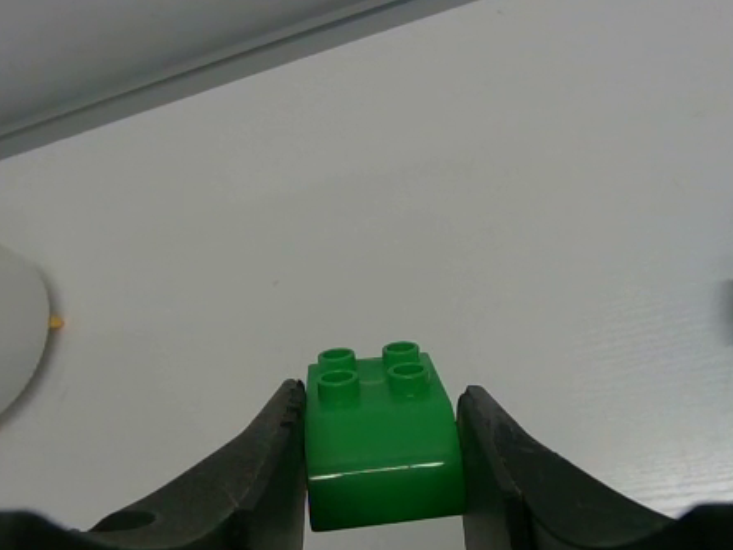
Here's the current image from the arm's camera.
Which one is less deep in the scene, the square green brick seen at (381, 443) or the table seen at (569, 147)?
square green brick

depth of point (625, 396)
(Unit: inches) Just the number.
13.0

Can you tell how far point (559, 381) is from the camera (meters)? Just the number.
0.346

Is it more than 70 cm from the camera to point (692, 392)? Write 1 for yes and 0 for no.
0

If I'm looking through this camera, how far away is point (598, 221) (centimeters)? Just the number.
37.2

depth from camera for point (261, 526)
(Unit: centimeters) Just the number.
8.2

